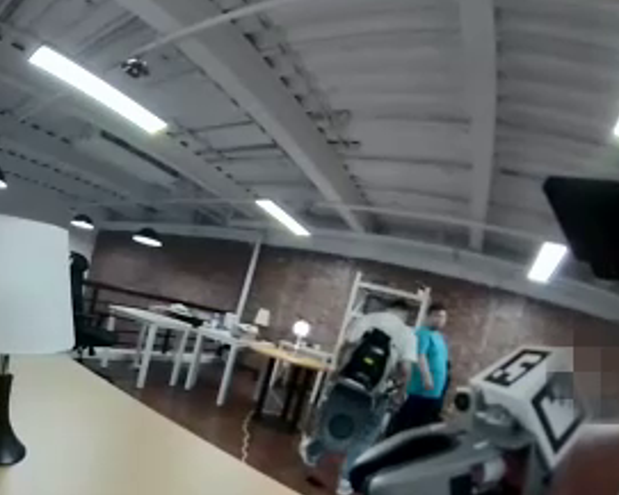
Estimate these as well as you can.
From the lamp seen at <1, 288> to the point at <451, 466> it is 0.50 metres.
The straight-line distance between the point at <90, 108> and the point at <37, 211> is 2.47 metres.
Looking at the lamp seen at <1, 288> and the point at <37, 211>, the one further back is the point at <37, 211>.
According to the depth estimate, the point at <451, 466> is 0.22 metres from the camera.
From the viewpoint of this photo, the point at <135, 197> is 4.90 metres away.
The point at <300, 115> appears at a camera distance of 3.37 metres.
